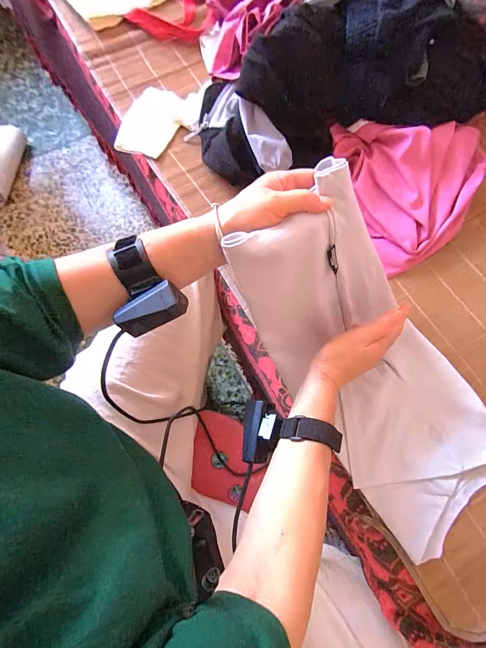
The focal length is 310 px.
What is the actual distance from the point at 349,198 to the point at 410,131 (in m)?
0.293

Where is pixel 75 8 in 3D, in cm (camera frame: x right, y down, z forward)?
(-31.7, -61.2, 75.0)

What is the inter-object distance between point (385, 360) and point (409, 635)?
0.366 m

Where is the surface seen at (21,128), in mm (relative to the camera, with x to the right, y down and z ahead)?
(-715, -630, 1237)

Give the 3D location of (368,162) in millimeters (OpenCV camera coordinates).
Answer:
(210, -256, 519)

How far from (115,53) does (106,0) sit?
110 mm

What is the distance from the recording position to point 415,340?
16.28 inches

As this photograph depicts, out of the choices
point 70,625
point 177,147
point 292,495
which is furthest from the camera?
point 177,147

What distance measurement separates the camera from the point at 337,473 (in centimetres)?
41.0

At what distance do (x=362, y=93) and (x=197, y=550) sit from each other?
2.247 feet

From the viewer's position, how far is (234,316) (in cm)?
53.9

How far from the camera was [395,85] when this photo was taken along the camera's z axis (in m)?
0.521

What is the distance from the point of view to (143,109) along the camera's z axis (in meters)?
0.673

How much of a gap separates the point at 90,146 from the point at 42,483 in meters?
1.273

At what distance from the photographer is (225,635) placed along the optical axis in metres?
0.175

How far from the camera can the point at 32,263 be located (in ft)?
1.114

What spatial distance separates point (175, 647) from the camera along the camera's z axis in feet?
0.562

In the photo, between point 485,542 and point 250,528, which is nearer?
point 250,528

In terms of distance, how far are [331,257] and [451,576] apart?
42.3 cm

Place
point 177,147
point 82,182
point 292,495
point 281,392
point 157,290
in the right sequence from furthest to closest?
point 82,182 → point 177,147 → point 281,392 → point 157,290 → point 292,495

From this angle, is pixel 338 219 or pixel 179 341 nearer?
pixel 338 219

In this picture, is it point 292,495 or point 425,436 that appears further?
point 425,436

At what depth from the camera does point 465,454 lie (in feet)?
1.200
